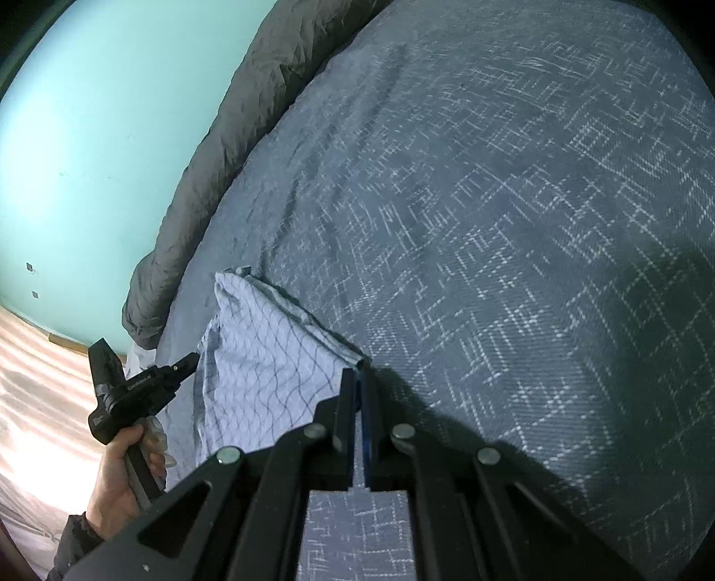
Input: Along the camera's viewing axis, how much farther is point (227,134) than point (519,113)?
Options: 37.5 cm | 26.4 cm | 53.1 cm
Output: 53.1 cm
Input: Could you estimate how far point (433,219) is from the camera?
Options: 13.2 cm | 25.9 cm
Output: 13.2 cm
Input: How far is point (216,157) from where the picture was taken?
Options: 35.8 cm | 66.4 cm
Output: 66.4 cm
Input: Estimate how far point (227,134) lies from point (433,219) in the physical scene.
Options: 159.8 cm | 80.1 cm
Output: 80.1 cm
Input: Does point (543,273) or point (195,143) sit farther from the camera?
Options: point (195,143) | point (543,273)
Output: point (195,143)
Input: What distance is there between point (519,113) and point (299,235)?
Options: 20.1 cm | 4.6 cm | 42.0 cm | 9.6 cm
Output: 20.1 cm
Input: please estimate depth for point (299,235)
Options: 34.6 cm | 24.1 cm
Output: 24.1 cm
